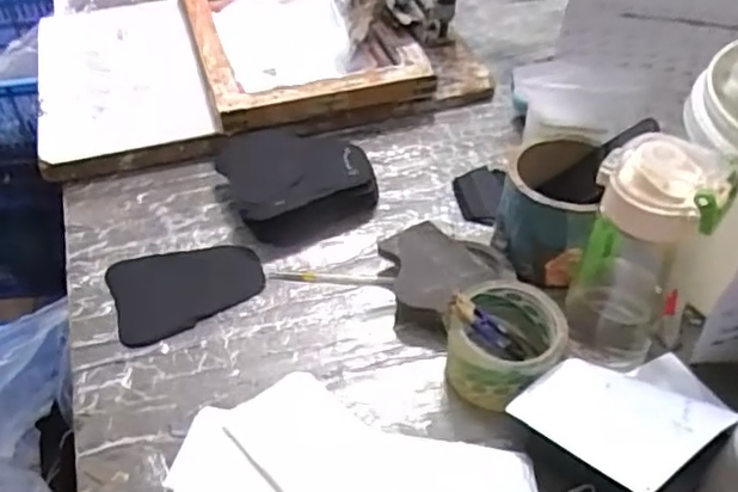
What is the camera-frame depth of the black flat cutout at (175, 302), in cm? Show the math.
Edge pixels: (114, 308), (265, 273)
True size across the view ~ 15.2 cm
Size in the image = sqrt((265 - 114)**2 + (308 - 273)**2) = 155 px
Focal length ~ 710 px
Depth = focal length * true size / size in the image = 710 * 15.2 / 155 = 69.6 cm
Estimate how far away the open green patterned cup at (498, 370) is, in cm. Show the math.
Edge pixels: (501, 280), (501, 412)
True size across the view ~ 11.1 cm
Size in the image = 412 - 280 = 132 px
Depth = focal length * true size / size in the image = 710 * 11.1 / 132 = 59.7 cm
